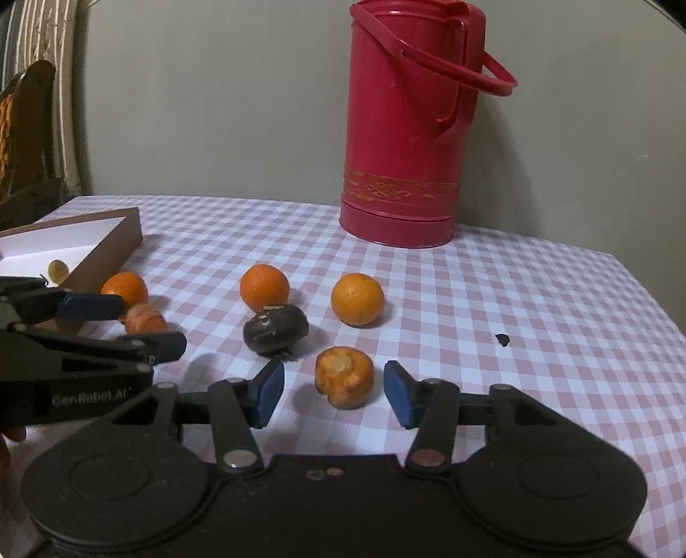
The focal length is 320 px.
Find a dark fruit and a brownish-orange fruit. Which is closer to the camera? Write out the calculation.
Dark fruit: at (279, 326), depth ≈ 18.4 cm
Brownish-orange fruit: at (263, 285), depth ≈ 22.5 cm
Depths: 18.4 < 22.5
Answer: dark fruit
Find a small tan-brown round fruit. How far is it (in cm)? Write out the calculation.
Location: (344, 372)
Edge pixels: (315, 377), (374, 377)
Span in the image = 374 - 315 = 59 px
True span ≈ 3.2 cm
Depth = focal length · true span / span in the image = 320 · 3.2 / 59 = 17.4 cm
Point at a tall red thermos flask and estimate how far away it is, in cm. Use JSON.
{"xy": [418, 55], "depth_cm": 20.5}
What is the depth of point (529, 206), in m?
0.425
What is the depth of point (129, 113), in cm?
49.2
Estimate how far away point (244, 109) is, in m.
0.454
